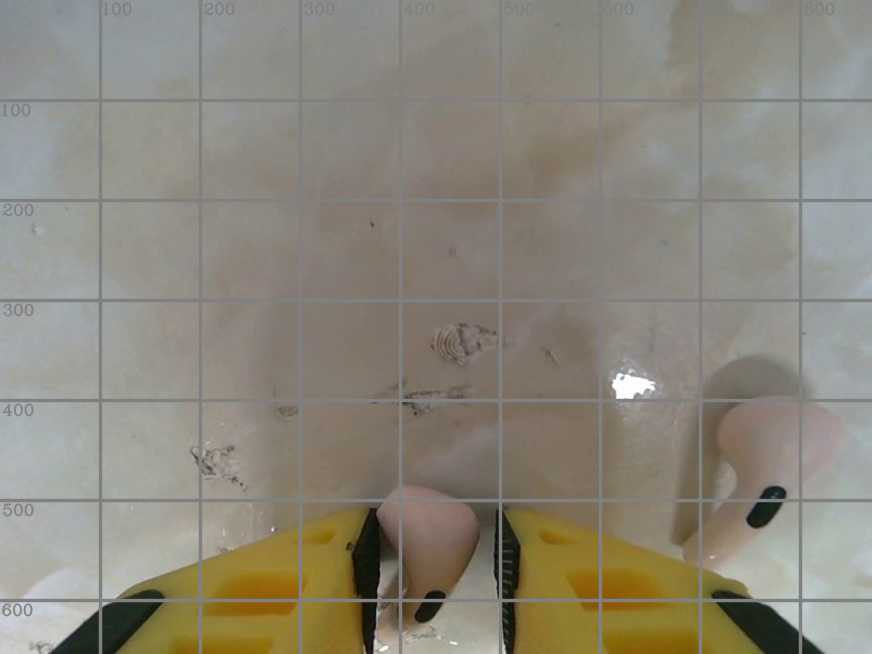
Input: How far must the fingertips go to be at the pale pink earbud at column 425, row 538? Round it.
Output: Around 0.01 m
